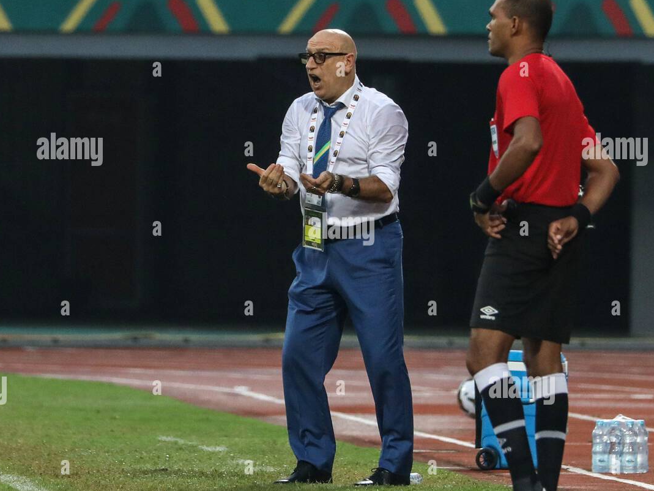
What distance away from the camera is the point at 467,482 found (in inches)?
364

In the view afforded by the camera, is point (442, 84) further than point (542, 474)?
Yes

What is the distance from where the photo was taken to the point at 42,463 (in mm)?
9873

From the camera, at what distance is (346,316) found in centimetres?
900

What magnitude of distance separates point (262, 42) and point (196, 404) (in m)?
11.4

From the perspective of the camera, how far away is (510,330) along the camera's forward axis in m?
7.15

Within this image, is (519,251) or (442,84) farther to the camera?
(442,84)

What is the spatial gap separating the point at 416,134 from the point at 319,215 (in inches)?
750

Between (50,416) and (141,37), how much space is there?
42.7ft

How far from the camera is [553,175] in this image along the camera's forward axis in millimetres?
7248

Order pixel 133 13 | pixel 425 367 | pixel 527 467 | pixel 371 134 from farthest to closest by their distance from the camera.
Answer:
pixel 133 13, pixel 425 367, pixel 371 134, pixel 527 467

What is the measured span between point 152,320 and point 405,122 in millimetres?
20297

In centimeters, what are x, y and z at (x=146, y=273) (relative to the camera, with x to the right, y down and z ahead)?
(-322, 51, 2881)

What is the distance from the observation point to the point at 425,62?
2596 cm

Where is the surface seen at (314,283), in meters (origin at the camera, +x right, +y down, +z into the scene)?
(-0.07, 0.21, 8.70)

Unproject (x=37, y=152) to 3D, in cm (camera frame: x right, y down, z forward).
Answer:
(-503, -161, 2807)

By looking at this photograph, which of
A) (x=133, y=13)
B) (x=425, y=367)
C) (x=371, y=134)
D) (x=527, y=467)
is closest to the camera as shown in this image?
(x=527, y=467)

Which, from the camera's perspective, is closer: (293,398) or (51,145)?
(293,398)

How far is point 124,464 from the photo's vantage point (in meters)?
9.90

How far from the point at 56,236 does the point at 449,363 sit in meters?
9.59

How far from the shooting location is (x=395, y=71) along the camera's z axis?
26.7 meters

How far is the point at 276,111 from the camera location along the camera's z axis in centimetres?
2784

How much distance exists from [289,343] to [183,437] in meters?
3.23
